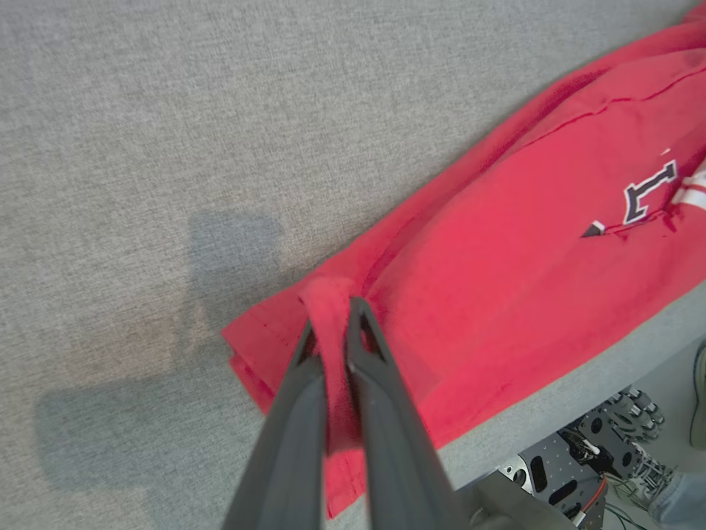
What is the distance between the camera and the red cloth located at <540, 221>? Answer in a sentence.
The red cloth located at <540, 221> has a depth from the camera of 0.169 m.
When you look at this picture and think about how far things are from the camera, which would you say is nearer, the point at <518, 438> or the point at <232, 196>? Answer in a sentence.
For the point at <518, 438> versus the point at <232, 196>, closer to the camera is the point at <232, 196>.
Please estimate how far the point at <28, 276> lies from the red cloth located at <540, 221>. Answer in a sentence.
Going straight from the point at <28, 276> to the red cloth located at <540, 221> covers 0.211 m.
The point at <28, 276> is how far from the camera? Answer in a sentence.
The point at <28, 276> is at a depth of 0.128 m.
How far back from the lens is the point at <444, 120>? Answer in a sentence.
The point at <444, 120> appears at a camera distance of 0.177 m.
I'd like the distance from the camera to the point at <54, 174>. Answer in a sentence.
The distance between the lens and the point at <54, 174> is 0.128 m.
